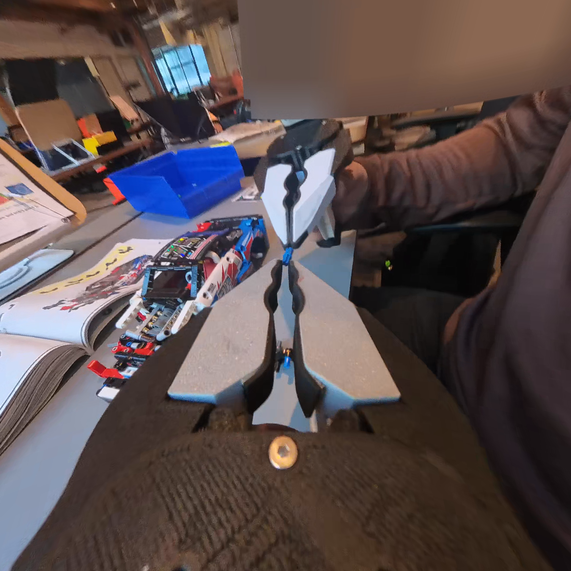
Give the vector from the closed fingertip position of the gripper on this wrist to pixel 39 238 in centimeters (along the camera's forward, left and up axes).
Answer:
(28.7, 45.2, 7.1)

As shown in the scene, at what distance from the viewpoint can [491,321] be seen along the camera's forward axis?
8.36 inches

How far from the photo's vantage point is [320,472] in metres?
0.047

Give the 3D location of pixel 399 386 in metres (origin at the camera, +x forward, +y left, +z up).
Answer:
(0.067, -0.032, -0.028)

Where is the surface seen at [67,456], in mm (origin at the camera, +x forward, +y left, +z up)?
(202, 184, -144)

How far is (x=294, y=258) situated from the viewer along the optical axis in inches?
14.07

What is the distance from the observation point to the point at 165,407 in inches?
2.43

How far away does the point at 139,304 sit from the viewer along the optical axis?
27.0cm

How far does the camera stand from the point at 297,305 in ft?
0.346

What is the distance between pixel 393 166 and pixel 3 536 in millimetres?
492

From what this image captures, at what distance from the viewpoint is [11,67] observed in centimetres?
123.3

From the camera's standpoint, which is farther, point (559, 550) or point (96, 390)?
point (96, 390)

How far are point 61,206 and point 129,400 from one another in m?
0.641

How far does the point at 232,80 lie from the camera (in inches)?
132.04

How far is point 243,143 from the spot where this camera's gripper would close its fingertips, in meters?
0.695

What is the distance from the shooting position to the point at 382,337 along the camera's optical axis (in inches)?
3.24

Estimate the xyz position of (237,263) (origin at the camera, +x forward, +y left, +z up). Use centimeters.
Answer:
(30.7, 6.2, 2.8)

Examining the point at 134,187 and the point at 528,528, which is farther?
the point at 134,187

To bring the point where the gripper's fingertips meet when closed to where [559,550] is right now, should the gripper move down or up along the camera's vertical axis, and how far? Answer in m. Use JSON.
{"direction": "down", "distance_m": 0.160}

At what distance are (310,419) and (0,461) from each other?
27.4 centimetres

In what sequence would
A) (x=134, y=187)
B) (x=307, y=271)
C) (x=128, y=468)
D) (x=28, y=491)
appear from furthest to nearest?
(x=134, y=187) > (x=28, y=491) > (x=307, y=271) > (x=128, y=468)

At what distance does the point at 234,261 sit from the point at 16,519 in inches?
10.76

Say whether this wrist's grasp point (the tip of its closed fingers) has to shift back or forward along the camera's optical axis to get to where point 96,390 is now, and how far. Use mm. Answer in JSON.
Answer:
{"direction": "forward", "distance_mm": 95}

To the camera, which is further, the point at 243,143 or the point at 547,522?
the point at 243,143

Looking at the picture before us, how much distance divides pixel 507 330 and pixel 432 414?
18.3 centimetres

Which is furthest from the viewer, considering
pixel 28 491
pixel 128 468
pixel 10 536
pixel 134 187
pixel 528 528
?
pixel 134 187

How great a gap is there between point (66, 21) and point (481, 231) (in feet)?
27.510
